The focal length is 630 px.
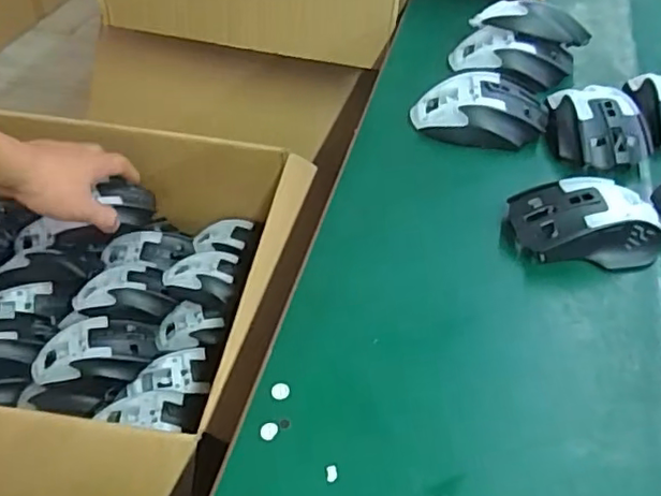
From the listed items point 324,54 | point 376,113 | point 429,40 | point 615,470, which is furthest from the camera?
point 324,54

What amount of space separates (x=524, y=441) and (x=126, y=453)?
310 mm

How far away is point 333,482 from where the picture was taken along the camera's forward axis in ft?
1.123

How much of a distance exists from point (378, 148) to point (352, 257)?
13.2 centimetres

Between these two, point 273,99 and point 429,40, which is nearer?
point 429,40

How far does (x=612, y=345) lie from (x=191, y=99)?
696 millimetres

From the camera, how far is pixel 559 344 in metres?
0.401

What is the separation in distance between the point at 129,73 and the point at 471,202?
61.1 centimetres

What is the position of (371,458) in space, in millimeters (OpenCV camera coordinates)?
(23, 119, 351)

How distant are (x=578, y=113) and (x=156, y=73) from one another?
1.991 feet

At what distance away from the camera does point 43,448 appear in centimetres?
50.1

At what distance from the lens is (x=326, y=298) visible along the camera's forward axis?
16.92 inches

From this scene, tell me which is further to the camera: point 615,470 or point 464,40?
point 464,40

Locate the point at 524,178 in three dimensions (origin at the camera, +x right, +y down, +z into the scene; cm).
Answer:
(15.8, -5.6, 50.5)

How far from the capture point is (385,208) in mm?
492

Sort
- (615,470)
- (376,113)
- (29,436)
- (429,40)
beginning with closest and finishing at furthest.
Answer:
(615,470) < (29,436) < (376,113) < (429,40)

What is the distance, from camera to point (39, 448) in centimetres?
50.2

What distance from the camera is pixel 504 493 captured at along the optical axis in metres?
0.336

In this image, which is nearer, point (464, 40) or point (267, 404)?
point (267, 404)

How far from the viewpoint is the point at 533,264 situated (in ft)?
1.468

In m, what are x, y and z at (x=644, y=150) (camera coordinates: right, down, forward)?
(0.256, -0.079, 0.502)

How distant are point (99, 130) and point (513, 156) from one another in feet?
1.579

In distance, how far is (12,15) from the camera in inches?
75.10
